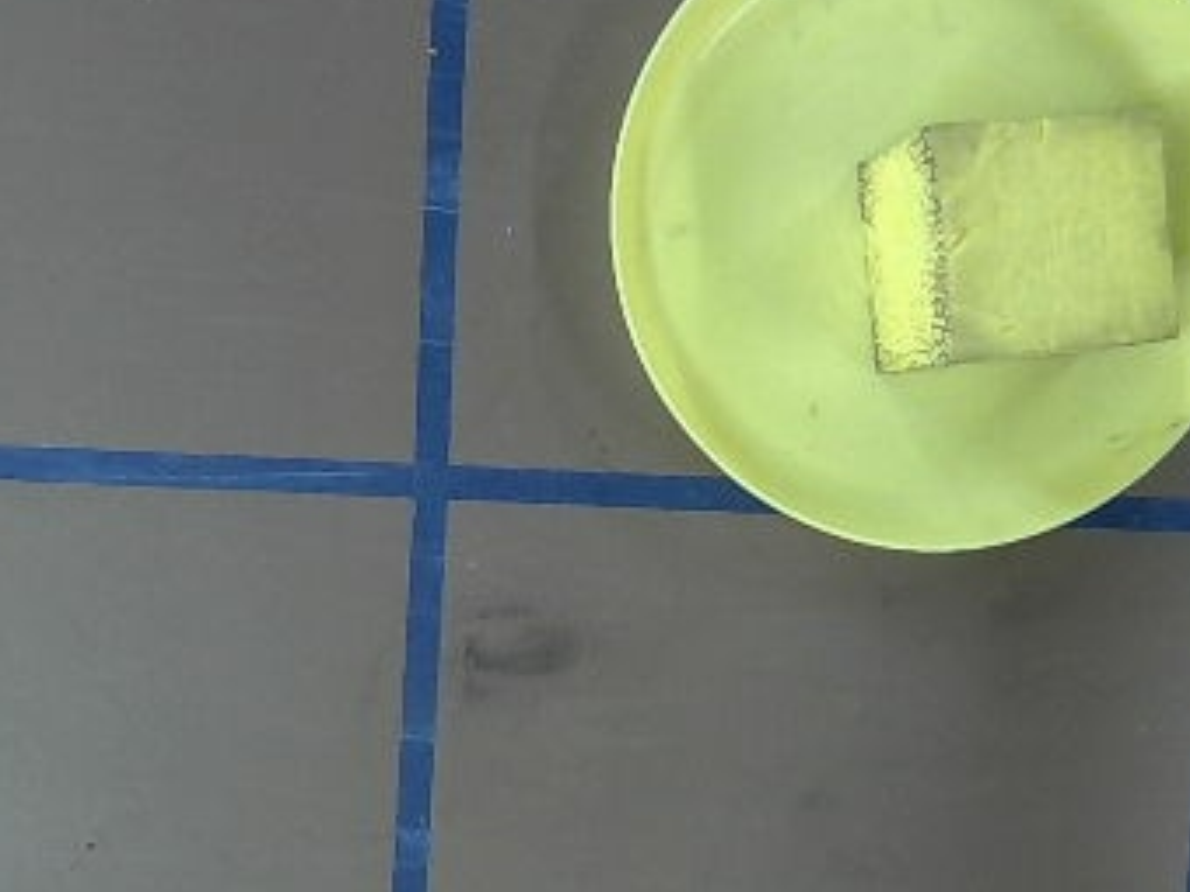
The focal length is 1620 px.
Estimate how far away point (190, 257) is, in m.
0.454
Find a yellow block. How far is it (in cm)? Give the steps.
Position in the image: (1030, 239)
Edge pixels: (866, 254), (1166, 223)
Apparent span = sqrt((1166 - 866)^2 + (254 - 223)^2) = 302 px
Actual span: about 7.8 cm
Distance = focal length * actual span / apparent span = 1620 * 7.8 / 302 = 41.8 cm
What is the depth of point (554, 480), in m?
0.465
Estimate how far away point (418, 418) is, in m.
0.461
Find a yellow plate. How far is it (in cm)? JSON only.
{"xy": [743, 173], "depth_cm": 45.9}
